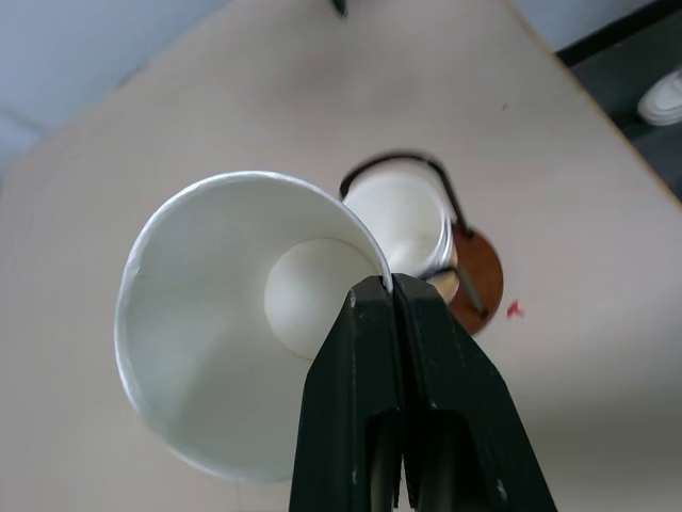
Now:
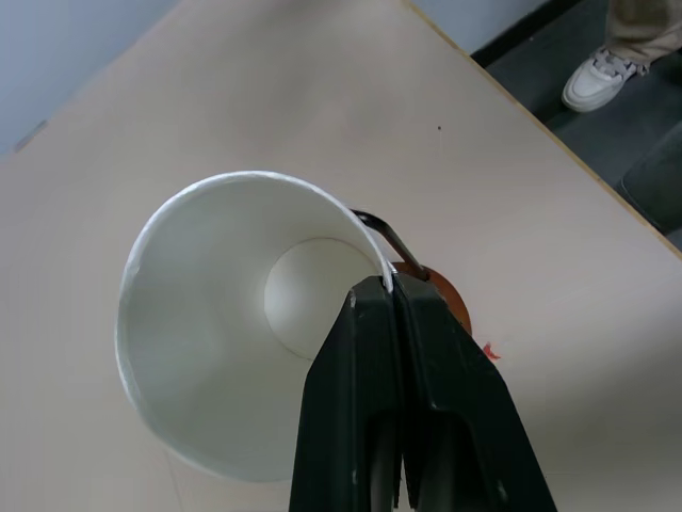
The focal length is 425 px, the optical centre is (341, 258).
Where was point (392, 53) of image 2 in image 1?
[473, 36]
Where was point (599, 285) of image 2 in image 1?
[628, 265]
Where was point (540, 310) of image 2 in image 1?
[569, 280]
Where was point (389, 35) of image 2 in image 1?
[473, 19]
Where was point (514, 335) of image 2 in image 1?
[541, 297]
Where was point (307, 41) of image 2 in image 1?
[396, 16]
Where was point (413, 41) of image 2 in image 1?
[495, 26]
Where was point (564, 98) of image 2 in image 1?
[641, 109]
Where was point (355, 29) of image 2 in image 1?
[442, 10]
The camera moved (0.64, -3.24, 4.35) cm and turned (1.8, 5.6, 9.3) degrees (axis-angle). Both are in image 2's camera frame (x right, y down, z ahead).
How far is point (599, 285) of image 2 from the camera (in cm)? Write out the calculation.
In image 1: (628, 265)
Lens distortion: small
Corrected for the turn = (628, 265) rotated by (-1.8, -5.6, -9.3) degrees = (570, 237)
Disparity in y = 237 − 285 = -48 px
Pixels from centre = 237 − 258 = -21 px
Depth = (focal length × move down − pixels from centre × move ahead) ÷ disparity = (425 × (-3.24) − (-21) × 4.35) ÷ (-48) = (-1377 − (-91.35)) ÷ (-48) = -1285.65 ÷ (-48) = 26.8 cm
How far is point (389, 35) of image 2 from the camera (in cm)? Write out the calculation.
In image 1: (473, 19)
Lens distortion: small
Corrected for the turn = (473, 19) rotated by (-1.8, -5.6, -9.3) degrees = (390, 27)
Disparity in y = 27 − 35 = -8 px, too small to triangulate
Estimated depth ≈ 36.8 cm
